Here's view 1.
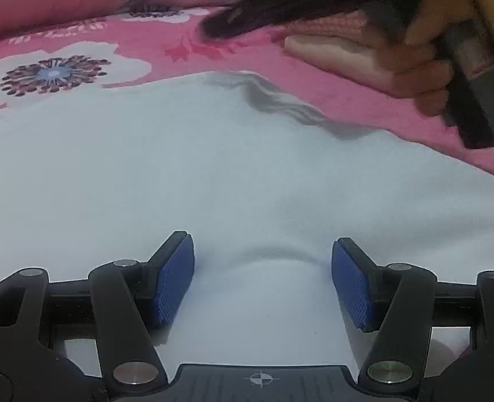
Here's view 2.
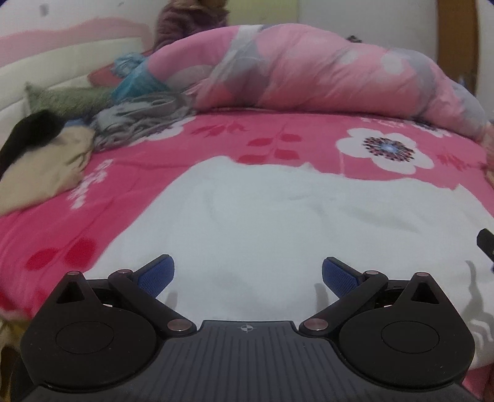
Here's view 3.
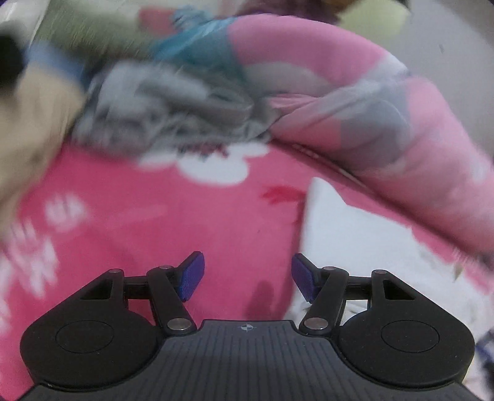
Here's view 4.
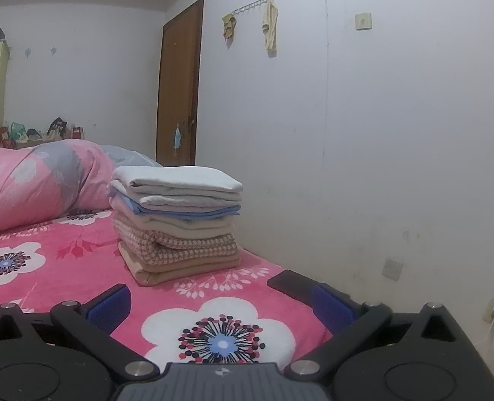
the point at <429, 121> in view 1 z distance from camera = 36.3 cm
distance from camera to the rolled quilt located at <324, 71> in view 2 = 53.0 cm
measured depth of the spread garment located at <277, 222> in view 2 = 22.9 cm
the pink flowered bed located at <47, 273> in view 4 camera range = 50.1 cm
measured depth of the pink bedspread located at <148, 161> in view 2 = 39.3 cm
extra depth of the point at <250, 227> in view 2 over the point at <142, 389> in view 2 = 18.7 cm
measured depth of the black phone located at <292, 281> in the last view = 54.6 cm
